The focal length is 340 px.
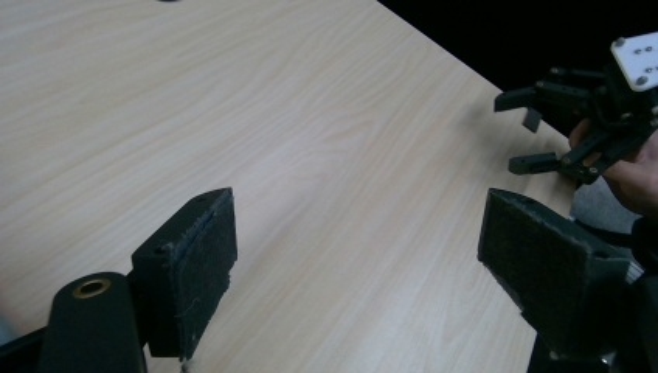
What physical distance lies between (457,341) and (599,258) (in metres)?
0.24

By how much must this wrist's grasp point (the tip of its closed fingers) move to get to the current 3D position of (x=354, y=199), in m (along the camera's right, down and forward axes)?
(0.014, 0.004, 0.197)

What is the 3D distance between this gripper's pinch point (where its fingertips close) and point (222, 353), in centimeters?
16.5

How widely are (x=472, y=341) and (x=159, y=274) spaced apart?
278 millimetres

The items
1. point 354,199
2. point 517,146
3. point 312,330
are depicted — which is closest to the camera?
point 312,330

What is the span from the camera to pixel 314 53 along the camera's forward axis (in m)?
0.40

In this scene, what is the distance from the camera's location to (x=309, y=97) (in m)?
0.36

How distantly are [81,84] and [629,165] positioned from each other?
519 millimetres

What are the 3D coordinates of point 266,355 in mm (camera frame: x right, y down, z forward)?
(-42, 112, 224)

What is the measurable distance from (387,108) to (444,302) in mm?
219

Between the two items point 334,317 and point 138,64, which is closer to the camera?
point 334,317

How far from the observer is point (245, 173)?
11.46 inches

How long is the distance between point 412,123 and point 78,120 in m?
0.32

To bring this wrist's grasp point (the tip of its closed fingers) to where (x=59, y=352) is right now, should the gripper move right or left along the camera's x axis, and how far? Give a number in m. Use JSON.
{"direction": "left", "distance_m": 0.049}

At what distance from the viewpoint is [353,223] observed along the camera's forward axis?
29.7cm

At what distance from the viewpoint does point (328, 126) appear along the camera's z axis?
348 millimetres

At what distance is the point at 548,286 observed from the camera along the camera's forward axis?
7.2 cm

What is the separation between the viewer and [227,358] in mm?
217

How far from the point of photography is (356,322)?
0.830 ft

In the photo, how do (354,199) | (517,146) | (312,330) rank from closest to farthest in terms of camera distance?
(312,330) → (354,199) → (517,146)

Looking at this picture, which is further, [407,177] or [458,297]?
[407,177]

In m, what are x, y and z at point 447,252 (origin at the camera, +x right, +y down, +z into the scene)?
(0.109, 0.060, 0.310)

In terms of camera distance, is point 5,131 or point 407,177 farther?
point 407,177

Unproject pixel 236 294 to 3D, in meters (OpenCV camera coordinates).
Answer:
(-0.066, 0.076, 0.238)

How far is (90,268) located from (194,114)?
151 millimetres

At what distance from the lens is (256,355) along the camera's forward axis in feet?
0.73

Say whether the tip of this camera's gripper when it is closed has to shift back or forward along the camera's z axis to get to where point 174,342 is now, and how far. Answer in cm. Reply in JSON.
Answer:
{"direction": "back", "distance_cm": 4.6}
